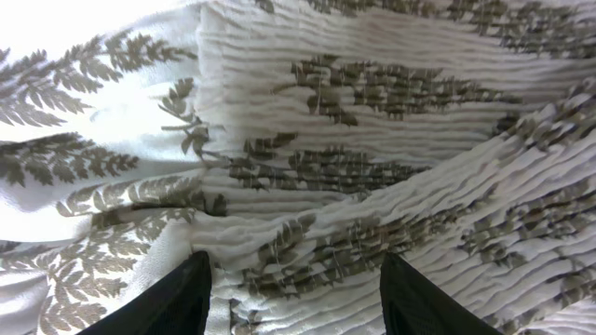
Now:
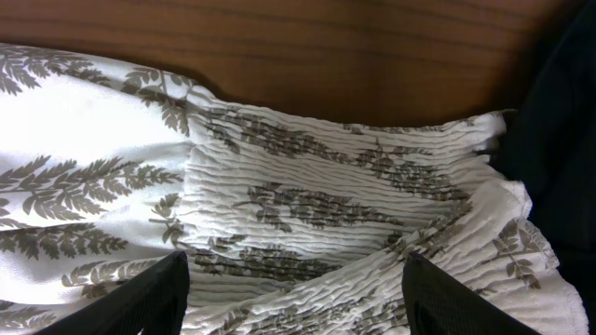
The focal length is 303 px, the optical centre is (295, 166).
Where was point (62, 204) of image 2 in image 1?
[28, 101]
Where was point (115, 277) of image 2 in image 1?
[127, 201]
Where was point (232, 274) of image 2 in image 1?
[282, 189]
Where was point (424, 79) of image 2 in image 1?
out of view
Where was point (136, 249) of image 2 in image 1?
[150, 166]
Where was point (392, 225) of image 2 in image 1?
[504, 105]
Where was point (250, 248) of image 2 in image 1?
[302, 153]
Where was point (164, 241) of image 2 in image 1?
[184, 151]
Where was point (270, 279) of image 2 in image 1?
[334, 192]
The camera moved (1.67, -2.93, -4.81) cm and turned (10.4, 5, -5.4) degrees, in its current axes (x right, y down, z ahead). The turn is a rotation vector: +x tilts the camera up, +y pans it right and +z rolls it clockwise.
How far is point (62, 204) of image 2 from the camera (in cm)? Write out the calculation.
In image 1: (28, 101)
Lens distortion: small
Corrected for the turn = (28, 101) rotated by (-10.4, -5, 5.4) degrees = (-8, 127)
Disparity in y = 127 − 204 = -77 px
Pixels from centre = 127 − 166 = -39 px
Depth = (focal length × move down − pixels from centre × move ahead) / disparity = (303 × (-2.93) − (-39) × (-4.81)) / (-77) = (-887.79 − 187.59) / (-77) = -1075.38 / (-77) = 14.0 cm
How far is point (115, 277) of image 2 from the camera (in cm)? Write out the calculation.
In image 1: (127, 201)
Lens distortion: small
Corrected for the turn = (127, 201) rotated by (-10.4, -5, 5.4) degrees = (78, 243)
Disparity in x = 78 − 115 = -37 px
Pixels from centre = 78 − 295 = -217 px
Depth = (focal length × move right − pixels from centre × move ahead) / disparity = (303 × 1.67 − (-217) × (-4.81)) / (-37) = (506.01 − 1043.77) / (-37) = -537.76 / (-37) = 14.5 cm
